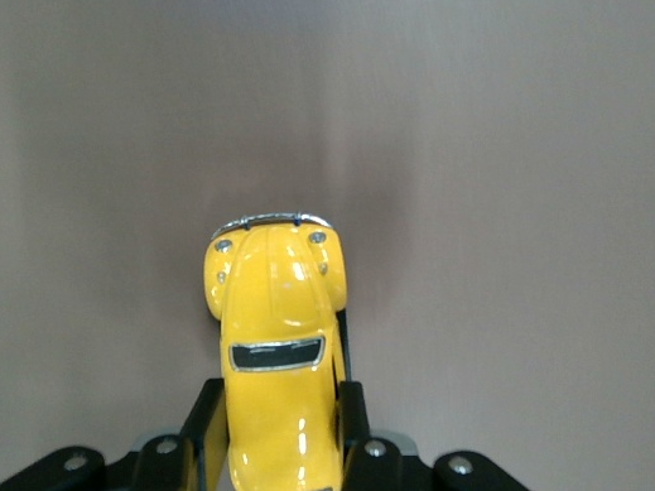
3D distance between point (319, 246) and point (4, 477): 15.1cm
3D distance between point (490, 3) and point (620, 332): 12.4cm
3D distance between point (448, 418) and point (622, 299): 7.5cm
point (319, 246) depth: 14.9cm
